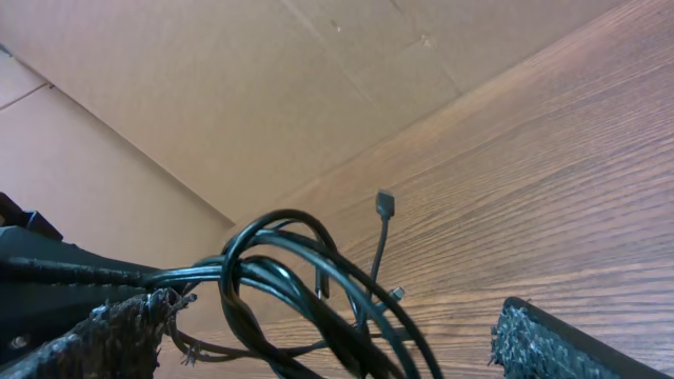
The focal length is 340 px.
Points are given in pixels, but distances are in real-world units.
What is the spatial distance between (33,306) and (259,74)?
605 mm

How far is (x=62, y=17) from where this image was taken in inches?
28.63

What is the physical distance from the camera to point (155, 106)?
2.748 ft

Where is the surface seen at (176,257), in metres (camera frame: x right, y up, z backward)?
(-0.462, -0.204, -0.997)

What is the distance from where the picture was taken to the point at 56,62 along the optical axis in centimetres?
84.0

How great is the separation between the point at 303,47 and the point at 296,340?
1.602ft

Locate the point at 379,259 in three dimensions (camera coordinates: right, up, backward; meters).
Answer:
(0.061, -0.096, -0.455)

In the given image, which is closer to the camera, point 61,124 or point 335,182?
point 335,182

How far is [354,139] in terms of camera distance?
72.8cm

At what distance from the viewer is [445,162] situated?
498mm

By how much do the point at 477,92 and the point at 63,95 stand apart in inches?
41.81

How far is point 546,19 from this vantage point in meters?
0.478

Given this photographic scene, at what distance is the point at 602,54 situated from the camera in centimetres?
40.8

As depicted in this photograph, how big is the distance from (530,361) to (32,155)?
1129mm

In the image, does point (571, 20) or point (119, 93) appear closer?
point (571, 20)

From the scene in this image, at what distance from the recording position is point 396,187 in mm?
552

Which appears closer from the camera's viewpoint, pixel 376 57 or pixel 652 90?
pixel 652 90
